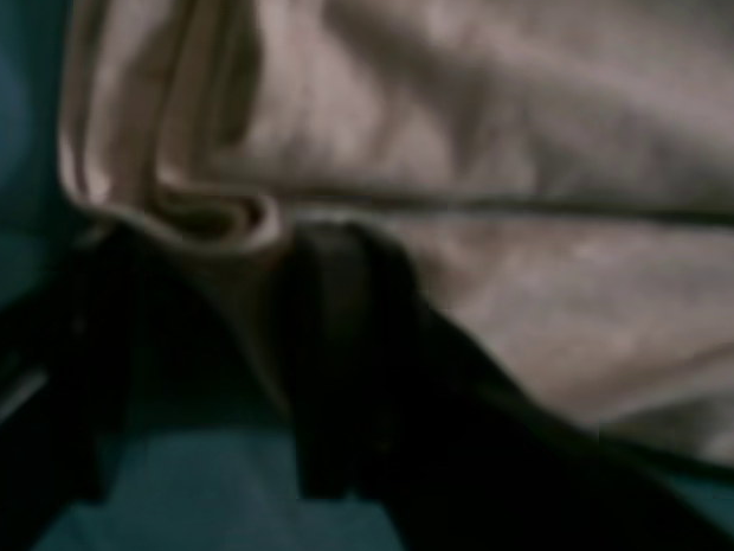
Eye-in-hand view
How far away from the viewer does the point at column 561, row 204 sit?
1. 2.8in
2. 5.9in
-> 2
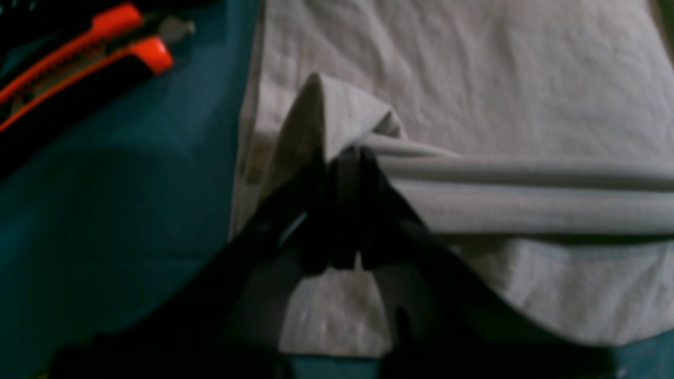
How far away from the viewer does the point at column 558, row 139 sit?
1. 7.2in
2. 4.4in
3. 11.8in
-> 1
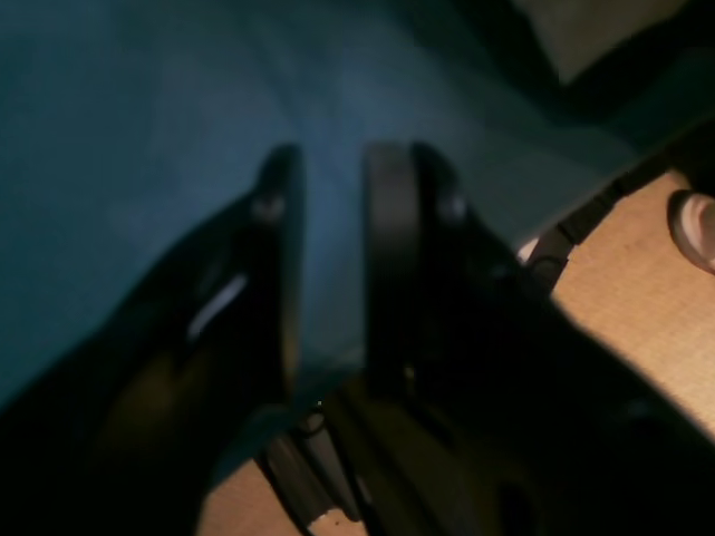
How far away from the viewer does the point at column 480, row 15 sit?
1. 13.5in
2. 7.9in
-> 2
